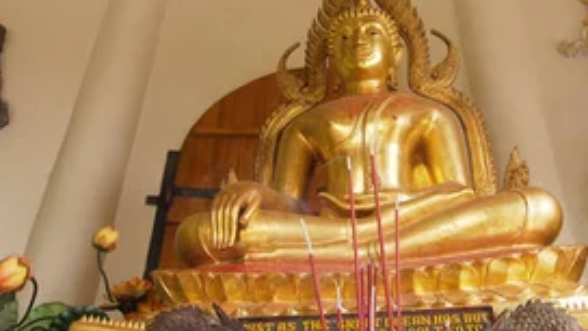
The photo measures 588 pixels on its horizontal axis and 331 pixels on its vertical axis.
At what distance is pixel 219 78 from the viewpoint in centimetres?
412

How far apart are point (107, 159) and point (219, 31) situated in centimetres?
120

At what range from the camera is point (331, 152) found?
110 inches

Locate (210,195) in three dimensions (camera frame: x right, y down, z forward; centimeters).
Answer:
(-39, 14, 345)

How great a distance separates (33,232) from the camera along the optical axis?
331 centimetres

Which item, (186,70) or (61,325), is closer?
(61,325)

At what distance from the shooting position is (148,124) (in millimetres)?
3987

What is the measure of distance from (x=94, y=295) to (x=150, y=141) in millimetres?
900

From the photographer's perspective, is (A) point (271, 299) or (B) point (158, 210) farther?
(B) point (158, 210)

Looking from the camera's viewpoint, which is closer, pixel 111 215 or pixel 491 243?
pixel 491 243

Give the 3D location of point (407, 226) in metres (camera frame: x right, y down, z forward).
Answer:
(0.33, 0.17, 2.02)

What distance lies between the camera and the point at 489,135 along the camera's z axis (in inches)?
133

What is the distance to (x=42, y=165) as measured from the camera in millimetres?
3621

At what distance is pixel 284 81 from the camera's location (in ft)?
10.6

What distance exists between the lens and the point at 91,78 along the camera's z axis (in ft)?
12.6

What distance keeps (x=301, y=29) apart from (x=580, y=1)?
1649mm

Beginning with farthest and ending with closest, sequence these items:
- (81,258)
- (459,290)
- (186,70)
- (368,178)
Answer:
(186,70) → (81,258) → (368,178) → (459,290)

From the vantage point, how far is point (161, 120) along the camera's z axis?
400 centimetres

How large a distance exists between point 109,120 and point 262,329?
2.28 m

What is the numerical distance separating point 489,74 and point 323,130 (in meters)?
1.21

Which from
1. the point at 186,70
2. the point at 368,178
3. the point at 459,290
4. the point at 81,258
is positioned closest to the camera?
the point at 459,290

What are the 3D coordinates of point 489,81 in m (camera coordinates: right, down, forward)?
(1.02, -0.44, 3.53)

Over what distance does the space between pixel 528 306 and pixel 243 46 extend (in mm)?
3462
